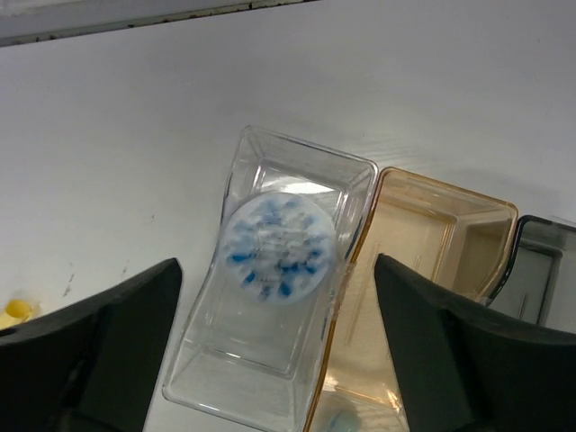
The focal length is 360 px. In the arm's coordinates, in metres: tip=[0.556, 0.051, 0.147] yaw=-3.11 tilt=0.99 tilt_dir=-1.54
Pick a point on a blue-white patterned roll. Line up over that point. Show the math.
Blue-white patterned roll: at (279, 238)
Going straight down, the gripper lands at: (280, 263)
Error right in the picture ~ -0.001 m
Error up in the picture ~ 0.013 m
Picture right, in the arm's axes = (cos(yaw), sin(yaw)) = (cos(-3.11), sin(-3.11)) = (-1.000, -0.032)
Picture up, in the arm's axes = (-sin(yaw), cos(yaw)) = (0.032, -1.000)
Move = error right * picture right + error up * picture up = -0.001 * (-1.000, -0.032) + 0.013 * (0.032, -1.000) = (0.001, -0.013) m
New position = tip + move = (0.556, 0.051) + (0.001, -0.013) = (0.557, 0.038) m
Distance to move = sqrt(0.001**2 + (-0.013)**2) = 0.013 m
Lined up before moving (within 0.02 m)? 0.013 < 0.02, so yes
